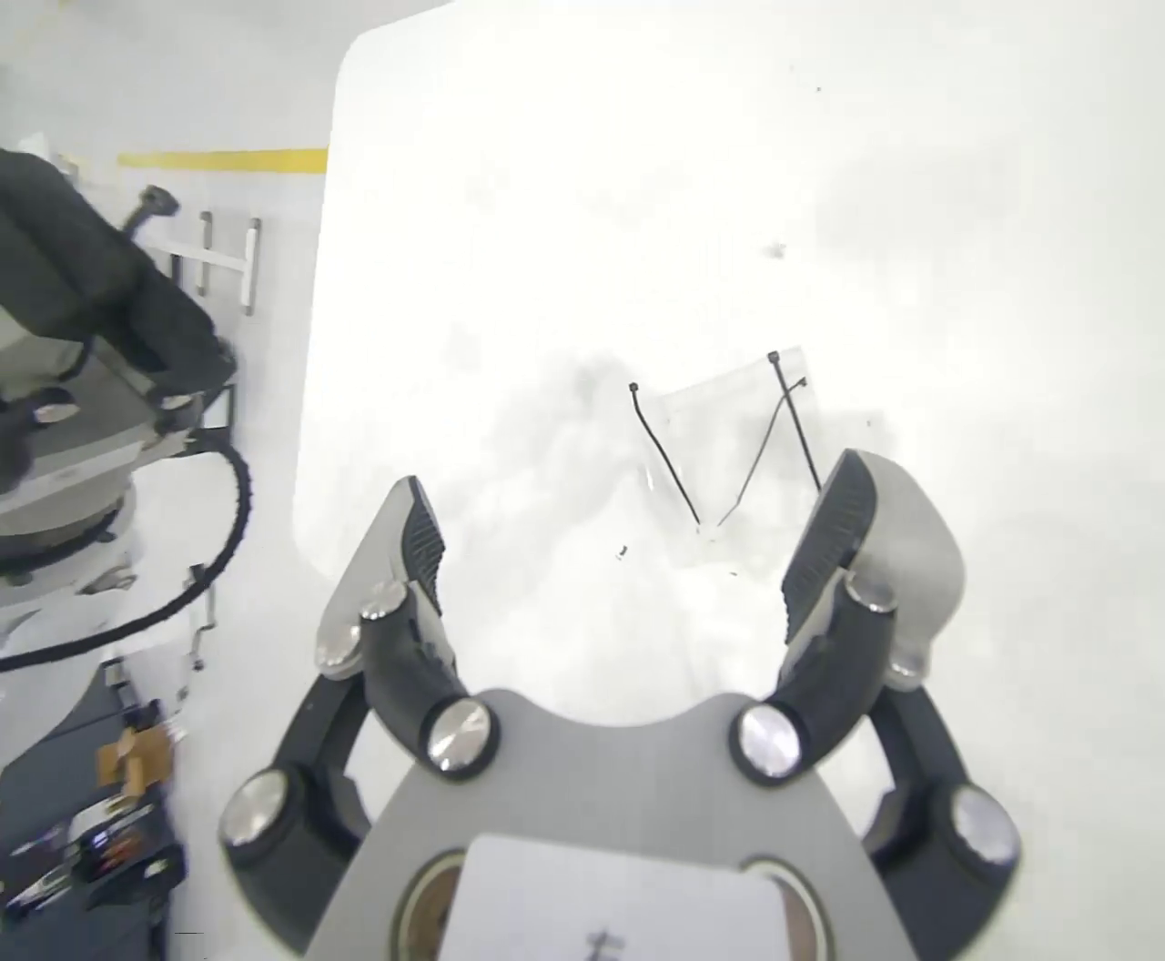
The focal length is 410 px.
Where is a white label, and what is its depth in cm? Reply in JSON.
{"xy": [528, 899], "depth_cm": 4.4}
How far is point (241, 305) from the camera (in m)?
2.165
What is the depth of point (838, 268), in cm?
21.0
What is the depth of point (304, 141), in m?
1.802
